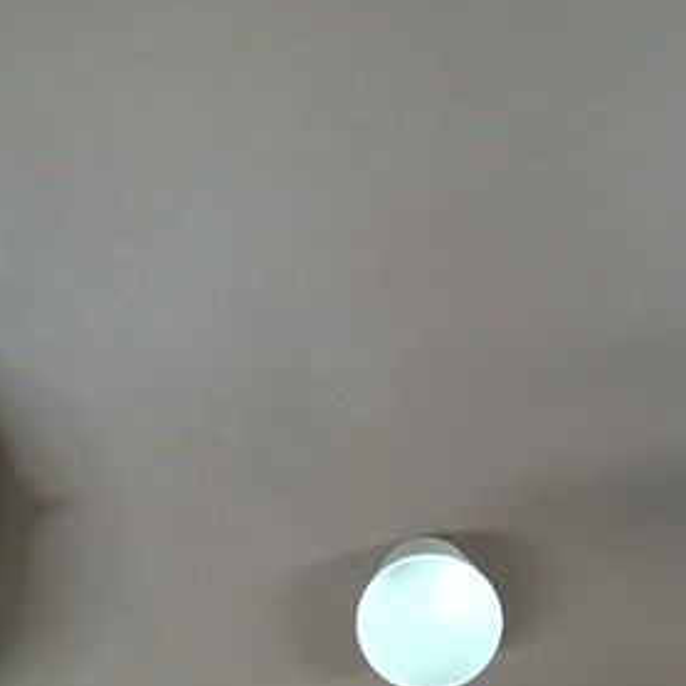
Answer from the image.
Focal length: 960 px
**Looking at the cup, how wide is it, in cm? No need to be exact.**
8

